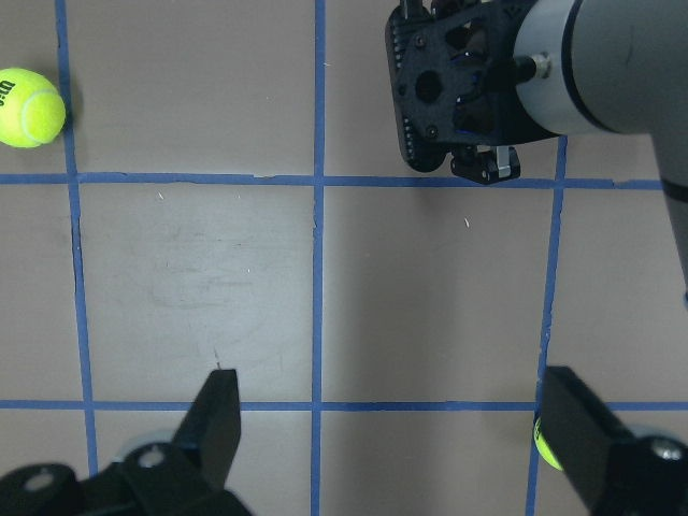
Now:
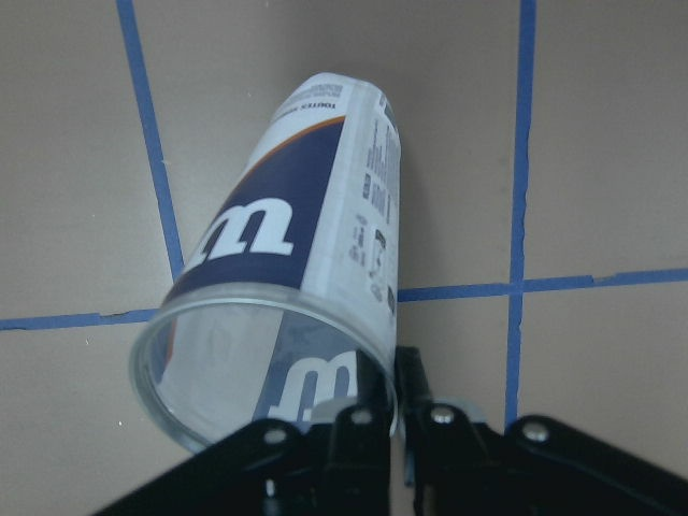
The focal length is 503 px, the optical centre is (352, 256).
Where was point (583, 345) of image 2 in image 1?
[605, 235]
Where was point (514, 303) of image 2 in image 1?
[557, 195]
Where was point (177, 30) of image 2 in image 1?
out of view
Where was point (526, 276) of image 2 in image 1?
[566, 175]
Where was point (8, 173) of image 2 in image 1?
[212, 60]
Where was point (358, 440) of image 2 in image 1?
on the gripper
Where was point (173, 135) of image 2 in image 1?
[335, 46]
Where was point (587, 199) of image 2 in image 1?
hidden
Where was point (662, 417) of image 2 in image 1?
[661, 303]
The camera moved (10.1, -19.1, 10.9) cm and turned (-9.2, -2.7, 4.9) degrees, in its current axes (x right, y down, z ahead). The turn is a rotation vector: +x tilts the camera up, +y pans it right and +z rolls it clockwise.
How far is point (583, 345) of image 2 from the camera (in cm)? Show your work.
Same point in image 1: (605, 235)
Lens distortion: small
Corrected for the turn = (605, 235) rotated by (9.2, 2.7, -4.9) degrees = (636, 127)
Disparity in y = 127 − 345 = -218 px
Pixels from centre = 127 − 256 = -129 px
Depth = (focal length × move down − pixels from centre × move ahead) / disparity = (503 × (-19.1) − (-129) × 10.9) / (-218) = (-9607.3 − (-1406.1)) / (-218) = -8201.2 / (-218) = 37.6 cm
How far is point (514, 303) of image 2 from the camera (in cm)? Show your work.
Same point in image 1: (557, 195)
Lens distortion: small
Corrected for the turn = (557, 195) rotated by (9.2, 2.7, -4.9) degrees = (583, 89)
Disparity in y = 89 − 303 = -214 px
Pixels from centre = 89 − 256 = -167 px
Depth = (focal length × move down − pixels from centre × move ahead) / disparity = (503 × (-19.1) − (-167) × 10.9) / (-214) = (-9607.3 − (-1820.3)) / (-214) = -7787 / (-214) = 36.4 cm
